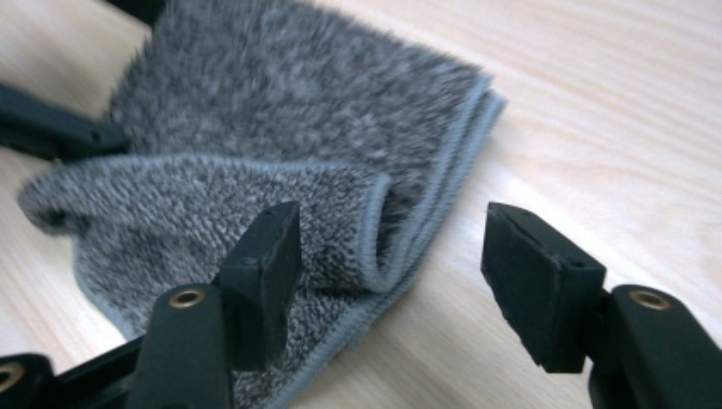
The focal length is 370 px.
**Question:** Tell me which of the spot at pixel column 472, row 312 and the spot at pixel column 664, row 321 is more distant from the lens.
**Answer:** The spot at pixel column 472, row 312

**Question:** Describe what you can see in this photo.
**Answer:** A fuzzy grey cloth with a blue-grey border lies folded on a pale wood-grain surface. Black gripper jaws reach in from the bottom of the view, and another dark arm-like part touches the cloth from the left.

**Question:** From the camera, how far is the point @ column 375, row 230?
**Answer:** 11.7 cm

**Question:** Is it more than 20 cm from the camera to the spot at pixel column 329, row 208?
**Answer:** No

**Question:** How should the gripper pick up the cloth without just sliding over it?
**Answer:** Pinch a raised fold or an edge of the cloth between the jaws, then lift slowly.

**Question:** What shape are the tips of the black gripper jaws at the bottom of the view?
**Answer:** They are blocky, with flat faces and angled edges.

